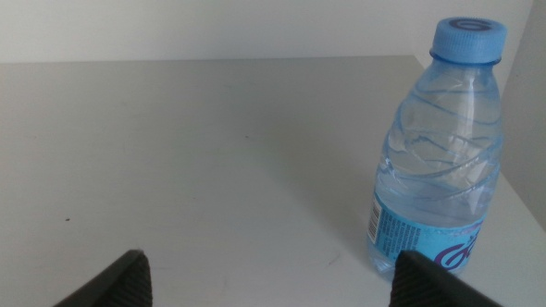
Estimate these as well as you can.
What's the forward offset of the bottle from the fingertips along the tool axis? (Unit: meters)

0.106 m

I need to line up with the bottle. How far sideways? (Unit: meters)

right 0.091 m

